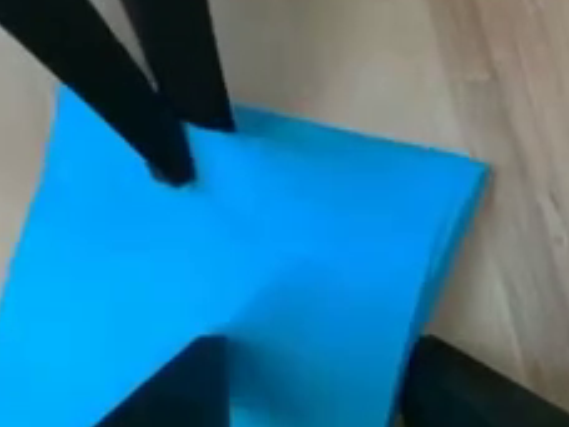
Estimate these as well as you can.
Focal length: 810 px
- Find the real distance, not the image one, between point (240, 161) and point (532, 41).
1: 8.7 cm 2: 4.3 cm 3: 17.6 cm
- 2: 4.3 cm
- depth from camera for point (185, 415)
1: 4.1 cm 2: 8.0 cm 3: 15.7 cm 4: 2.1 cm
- 2: 8.0 cm
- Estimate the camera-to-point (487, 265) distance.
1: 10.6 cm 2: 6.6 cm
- 1: 10.6 cm
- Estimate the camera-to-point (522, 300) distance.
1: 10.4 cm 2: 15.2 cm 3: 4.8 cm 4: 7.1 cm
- 1: 10.4 cm
